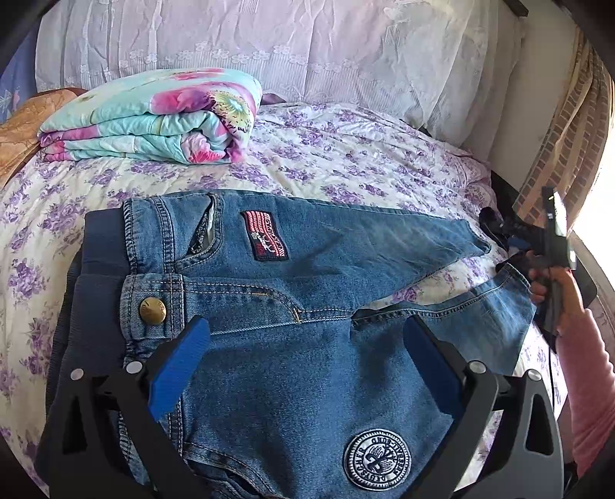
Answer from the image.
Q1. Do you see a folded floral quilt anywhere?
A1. Yes.

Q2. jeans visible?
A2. Yes.

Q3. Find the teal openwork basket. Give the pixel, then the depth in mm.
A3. Not found.

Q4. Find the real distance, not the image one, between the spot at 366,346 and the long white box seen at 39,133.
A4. No long white box in this image.

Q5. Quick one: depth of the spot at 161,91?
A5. About 252 mm.

